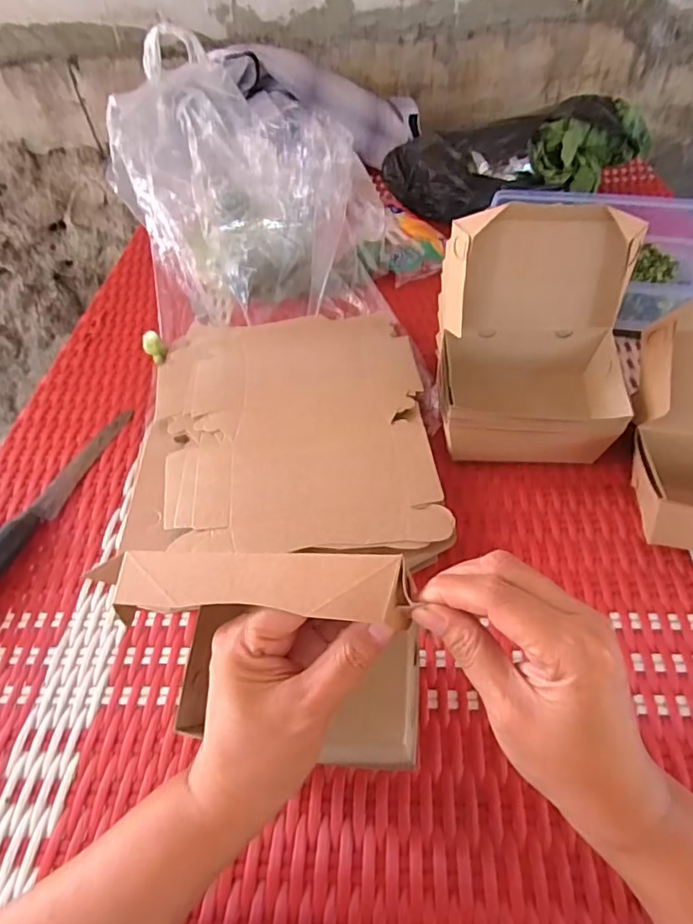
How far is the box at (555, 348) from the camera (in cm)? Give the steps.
Endpoints: (539, 203), (539, 463)
Actual span ≈ 20.8 cm
Span in pixels = 463 − 203 = 260 px
Focal length ≈ 550 px
Depth = focal length × actual span / span in pixels = 550 × 20.8 / 260 = 44.0 cm
